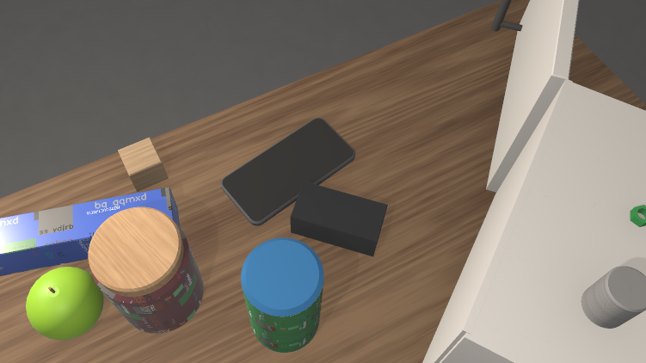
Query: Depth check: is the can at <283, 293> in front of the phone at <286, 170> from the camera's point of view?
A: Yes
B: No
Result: A
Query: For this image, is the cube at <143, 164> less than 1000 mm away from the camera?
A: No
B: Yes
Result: B
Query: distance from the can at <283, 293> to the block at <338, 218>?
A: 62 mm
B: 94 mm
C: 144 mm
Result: C
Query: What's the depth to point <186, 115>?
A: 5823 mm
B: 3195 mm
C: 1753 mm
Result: C
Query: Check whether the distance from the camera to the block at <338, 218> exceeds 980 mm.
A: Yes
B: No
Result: B
